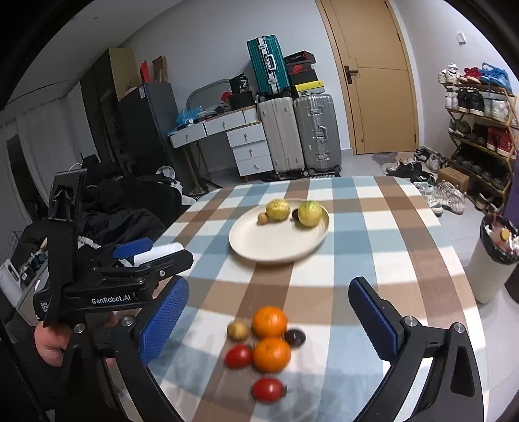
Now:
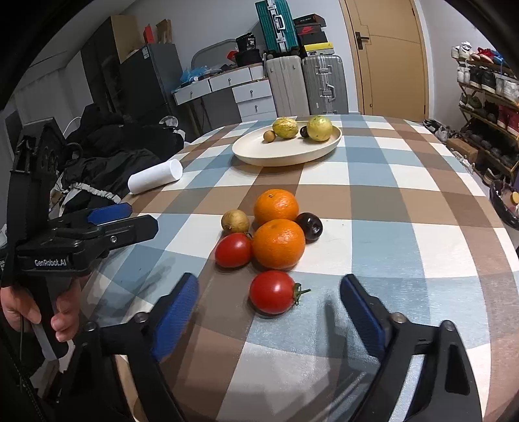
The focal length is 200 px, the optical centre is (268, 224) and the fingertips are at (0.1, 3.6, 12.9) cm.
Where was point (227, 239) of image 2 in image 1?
[233, 348]
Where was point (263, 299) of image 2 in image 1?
[261, 395]
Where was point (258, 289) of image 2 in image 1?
[258, 390]
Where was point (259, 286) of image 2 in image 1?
[259, 388]
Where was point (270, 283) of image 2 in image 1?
[266, 386]
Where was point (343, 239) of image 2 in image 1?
[322, 345]
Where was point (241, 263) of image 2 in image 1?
[245, 364]
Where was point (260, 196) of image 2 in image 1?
[257, 314]
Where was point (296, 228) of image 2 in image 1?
[284, 345]
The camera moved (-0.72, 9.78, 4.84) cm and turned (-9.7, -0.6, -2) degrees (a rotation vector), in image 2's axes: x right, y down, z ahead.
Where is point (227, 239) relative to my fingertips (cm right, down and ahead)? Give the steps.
Match in image 1: (233, 348)
Lens distortion: too large to triangulate
Depth by eye ≈ 17.1 cm
Right of the camera = (x − centre x) × depth ÷ focal length = (227 − 268) × 17.1 ÷ 200 = -3.5 cm
Down from the camera = (y − centre y) × depth ÷ focal length = (239 − 224) × 17.1 ÷ 200 = 1.3 cm
Offset = (right, down, depth) − fingertips = (-3.5, 1.3, 17.1) − (0.1, 3.6, 12.9) = (-3.6, -2.3, 4.2) cm
If I closed now, would that point be between the fingertips? no
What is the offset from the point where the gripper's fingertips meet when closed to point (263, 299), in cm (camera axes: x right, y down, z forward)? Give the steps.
Match in image 1: (261, 395)
Lens distortion: too large to triangulate
Depth by eye ≈ 12.5 cm
Right of the camera ≈ -0.4 cm
Down from the camera ≈ 4.9 cm
Offset = (right, down, depth) − fingertips = (-0.4, 4.9, 12.5) − (0.1, 3.6, 12.9) = (-0.5, 1.3, -0.4) cm
If I closed now, would that point be between the fingertips? maybe
